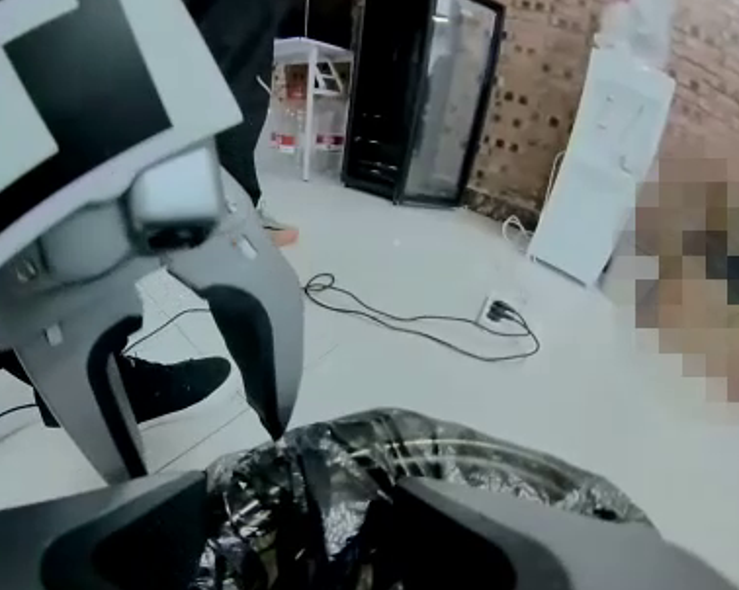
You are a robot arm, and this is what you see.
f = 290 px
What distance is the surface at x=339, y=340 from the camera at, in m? 0.618
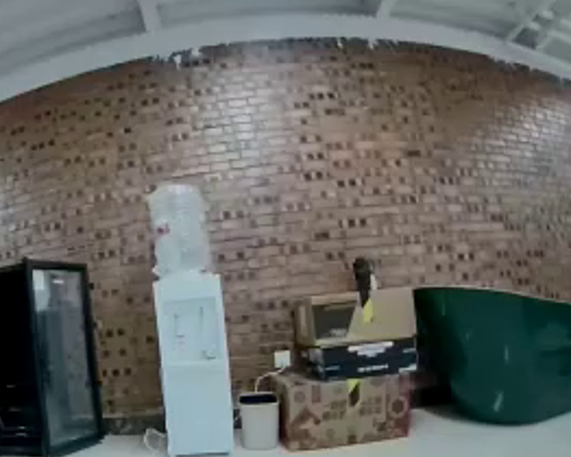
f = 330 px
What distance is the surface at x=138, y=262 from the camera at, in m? 1.773
